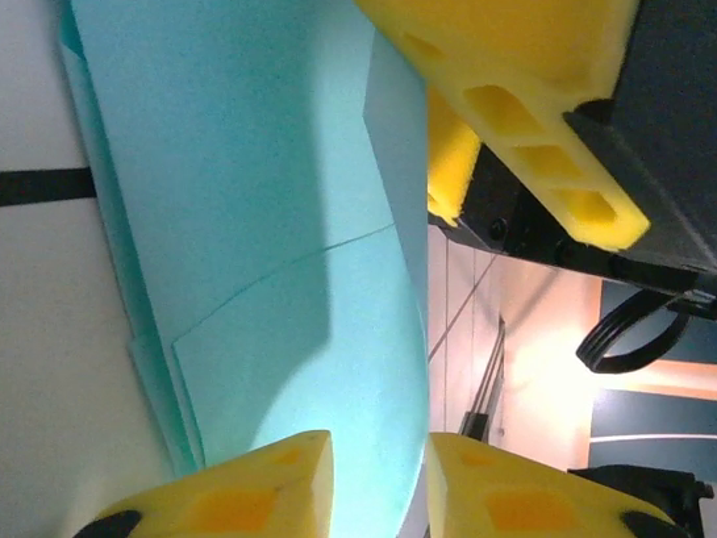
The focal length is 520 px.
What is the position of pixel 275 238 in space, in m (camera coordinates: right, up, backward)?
(-0.016, 0.006, -0.104)

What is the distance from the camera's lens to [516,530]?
2.43 inches

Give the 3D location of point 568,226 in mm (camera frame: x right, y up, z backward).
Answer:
(38, 8, -94)

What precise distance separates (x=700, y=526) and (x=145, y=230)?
1.167ft

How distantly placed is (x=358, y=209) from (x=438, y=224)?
36 mm

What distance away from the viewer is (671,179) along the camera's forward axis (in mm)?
66

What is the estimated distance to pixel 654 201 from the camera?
69 mm

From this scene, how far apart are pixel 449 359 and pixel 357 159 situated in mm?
223

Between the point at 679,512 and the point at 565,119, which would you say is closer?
the point at 565,119

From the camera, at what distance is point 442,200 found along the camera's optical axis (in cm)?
13.2

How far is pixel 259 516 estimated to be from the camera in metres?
0.072

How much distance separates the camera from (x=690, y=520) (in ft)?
0.988

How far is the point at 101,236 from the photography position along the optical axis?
0.073 meters

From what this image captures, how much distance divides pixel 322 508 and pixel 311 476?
11mm

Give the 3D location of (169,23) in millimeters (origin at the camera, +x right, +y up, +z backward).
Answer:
(-28, 37, -77)

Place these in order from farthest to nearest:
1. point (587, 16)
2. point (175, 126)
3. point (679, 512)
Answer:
point (679, 512) > point (175, 126) > point (587, 16)

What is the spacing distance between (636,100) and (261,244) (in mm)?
67

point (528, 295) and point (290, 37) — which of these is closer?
point (290, 37)

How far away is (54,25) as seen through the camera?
0.065m

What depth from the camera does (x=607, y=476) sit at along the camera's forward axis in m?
0.332

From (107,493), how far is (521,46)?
8.4 cm

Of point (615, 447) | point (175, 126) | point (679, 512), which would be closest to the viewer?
point (175, 126)

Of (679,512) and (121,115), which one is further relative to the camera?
(679,512)
